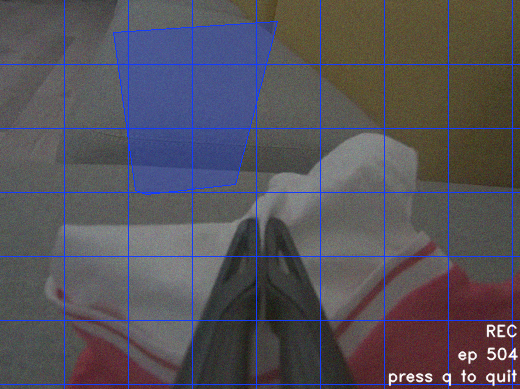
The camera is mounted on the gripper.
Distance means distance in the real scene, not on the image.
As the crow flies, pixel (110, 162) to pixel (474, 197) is 46.7 cm.
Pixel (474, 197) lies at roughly 42.6 cm from the camera.
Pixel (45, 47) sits 174.8 cm from the camera.
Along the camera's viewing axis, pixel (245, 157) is 51.6 cm out.
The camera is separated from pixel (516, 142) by 56.6 cm.
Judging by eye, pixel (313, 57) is 106.2 cm from the camera.
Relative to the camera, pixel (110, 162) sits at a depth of 46.3 cm.
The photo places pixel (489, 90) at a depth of 53.2 cm.
